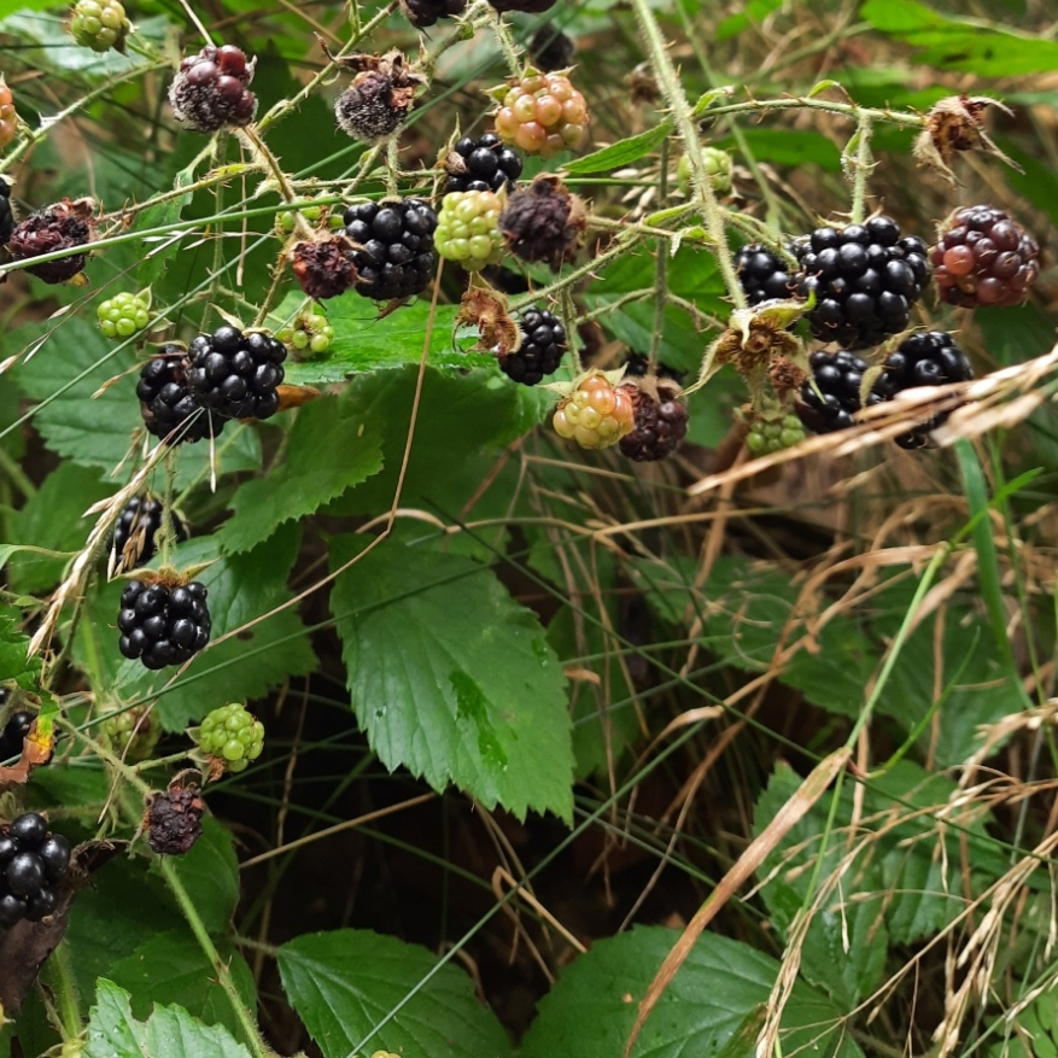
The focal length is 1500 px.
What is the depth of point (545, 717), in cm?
25.0
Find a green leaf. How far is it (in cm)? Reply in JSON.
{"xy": [452, 677], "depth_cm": 25.3}
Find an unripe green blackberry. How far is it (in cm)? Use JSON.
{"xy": [471, 229], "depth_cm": 20.6}
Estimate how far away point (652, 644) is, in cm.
30.7
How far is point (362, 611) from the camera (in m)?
0.256
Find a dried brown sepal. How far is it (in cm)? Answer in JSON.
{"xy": [957, 133], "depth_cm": 21.5}
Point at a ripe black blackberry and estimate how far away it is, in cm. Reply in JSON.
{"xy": [861, 281], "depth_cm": 20.6}
